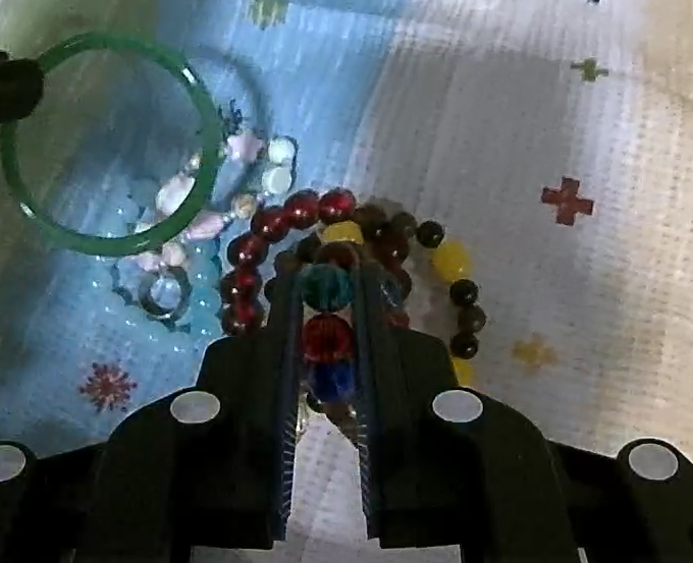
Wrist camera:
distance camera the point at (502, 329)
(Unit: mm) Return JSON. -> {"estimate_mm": 211}
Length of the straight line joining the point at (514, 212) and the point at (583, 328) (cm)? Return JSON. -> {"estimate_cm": 5}
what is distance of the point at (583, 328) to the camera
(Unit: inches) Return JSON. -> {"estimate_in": 8}
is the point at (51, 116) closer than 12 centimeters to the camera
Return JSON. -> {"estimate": false}
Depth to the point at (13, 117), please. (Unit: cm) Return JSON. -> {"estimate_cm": 16}
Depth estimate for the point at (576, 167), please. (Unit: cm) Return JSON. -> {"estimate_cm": 22}
